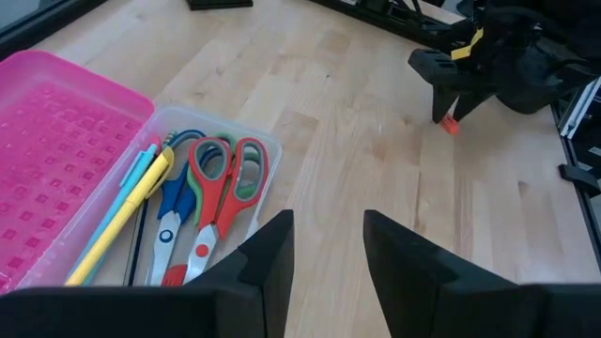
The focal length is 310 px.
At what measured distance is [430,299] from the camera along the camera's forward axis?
6.2 centimetres

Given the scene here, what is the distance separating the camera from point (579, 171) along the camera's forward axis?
43.2 centimetres

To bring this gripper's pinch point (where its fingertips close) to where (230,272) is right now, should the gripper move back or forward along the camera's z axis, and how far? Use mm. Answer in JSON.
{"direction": "back", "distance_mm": 46}

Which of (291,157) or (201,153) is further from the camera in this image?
(291,157)

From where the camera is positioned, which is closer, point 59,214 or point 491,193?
point 59,214

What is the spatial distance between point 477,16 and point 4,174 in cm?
50.0

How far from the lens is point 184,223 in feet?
0.89

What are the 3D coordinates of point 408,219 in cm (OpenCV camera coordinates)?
(11.6, 5.2, 33.2)

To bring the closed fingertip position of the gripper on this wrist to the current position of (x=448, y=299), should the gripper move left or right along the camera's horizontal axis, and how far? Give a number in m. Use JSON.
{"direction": "right", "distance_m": 0.017}

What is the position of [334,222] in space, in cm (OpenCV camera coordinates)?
(3.3, 5.1, 31.1)

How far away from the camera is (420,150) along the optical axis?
39.5cm

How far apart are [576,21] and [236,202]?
351 millimetres

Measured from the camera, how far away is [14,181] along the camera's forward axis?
257 millimetres

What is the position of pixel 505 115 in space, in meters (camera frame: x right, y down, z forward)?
(0.325, -0.091, 0.483)

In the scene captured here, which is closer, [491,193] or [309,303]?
[309,303]

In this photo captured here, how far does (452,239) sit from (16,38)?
1.743ft

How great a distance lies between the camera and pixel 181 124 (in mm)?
312

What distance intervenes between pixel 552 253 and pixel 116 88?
510mm

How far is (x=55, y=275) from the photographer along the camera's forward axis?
0.21 m

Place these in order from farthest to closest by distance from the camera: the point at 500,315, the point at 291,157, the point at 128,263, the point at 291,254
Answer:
the point at 291,157
the point at 128,263
the point at 291,254
the point at 500,315

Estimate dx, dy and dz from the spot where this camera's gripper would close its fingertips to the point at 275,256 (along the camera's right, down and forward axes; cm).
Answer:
(-1.6, 0.1, -3.9)

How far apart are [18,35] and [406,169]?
47.2 cm

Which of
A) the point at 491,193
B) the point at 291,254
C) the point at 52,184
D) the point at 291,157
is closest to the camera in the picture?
the point at 291,254

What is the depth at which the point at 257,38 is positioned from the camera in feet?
1.49

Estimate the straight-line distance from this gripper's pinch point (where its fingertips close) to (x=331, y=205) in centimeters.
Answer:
21.3

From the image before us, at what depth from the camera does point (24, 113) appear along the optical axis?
0.949ft

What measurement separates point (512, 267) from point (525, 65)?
0.724ft
